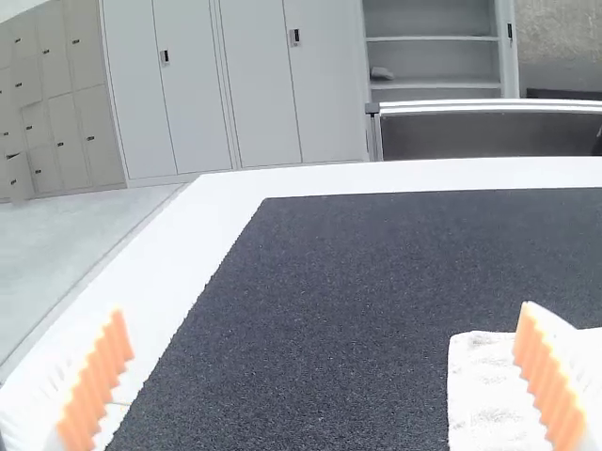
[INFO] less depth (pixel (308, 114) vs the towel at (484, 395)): towel at (484, 395)
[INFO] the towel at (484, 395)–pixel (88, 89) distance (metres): 3.95
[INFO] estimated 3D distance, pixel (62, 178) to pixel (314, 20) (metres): 2.49
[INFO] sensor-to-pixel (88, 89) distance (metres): 3.54
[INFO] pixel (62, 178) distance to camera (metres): 3.89
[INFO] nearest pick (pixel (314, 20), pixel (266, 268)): pixel (266, 268)
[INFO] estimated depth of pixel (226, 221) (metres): 0.84
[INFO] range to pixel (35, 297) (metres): 2.35
